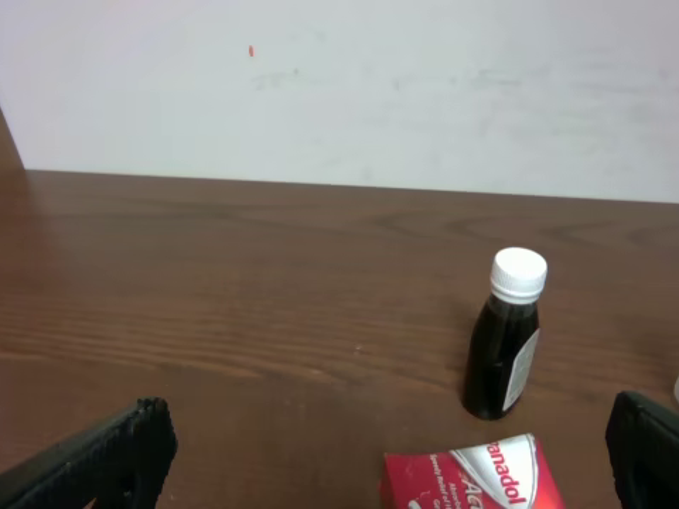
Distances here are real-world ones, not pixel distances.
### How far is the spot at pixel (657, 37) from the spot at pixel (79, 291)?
roughly 24.7 in

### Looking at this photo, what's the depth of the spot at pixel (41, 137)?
roughly 26.1 in

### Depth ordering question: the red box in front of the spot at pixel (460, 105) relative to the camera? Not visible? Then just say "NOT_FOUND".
yes

